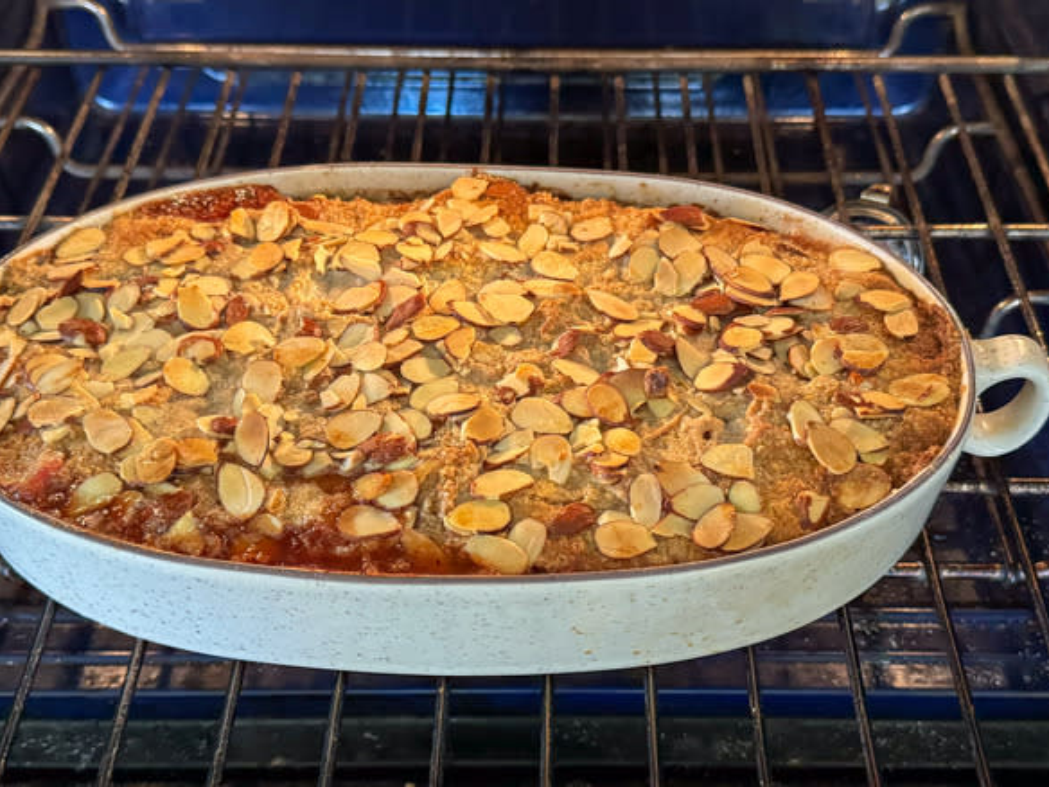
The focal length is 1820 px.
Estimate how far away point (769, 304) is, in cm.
69.9
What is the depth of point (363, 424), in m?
0.650
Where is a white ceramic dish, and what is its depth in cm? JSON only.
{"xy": [473, 604], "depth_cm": 58.9}
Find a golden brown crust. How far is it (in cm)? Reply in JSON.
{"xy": [446, 380], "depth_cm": 67.1}
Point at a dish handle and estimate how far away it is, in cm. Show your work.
Location: (1021, 405)
Edge pixels: (997, 455), (1019, 336)
Span in the image = √((1019 − 997)² + (455 − 336)²) = 121 px
Real span ≈ 4.3 cm
Distance = focal length × real span / span in the image = 1820 × 4.3 / 121 = 64.7 cm
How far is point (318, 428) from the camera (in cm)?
65.3
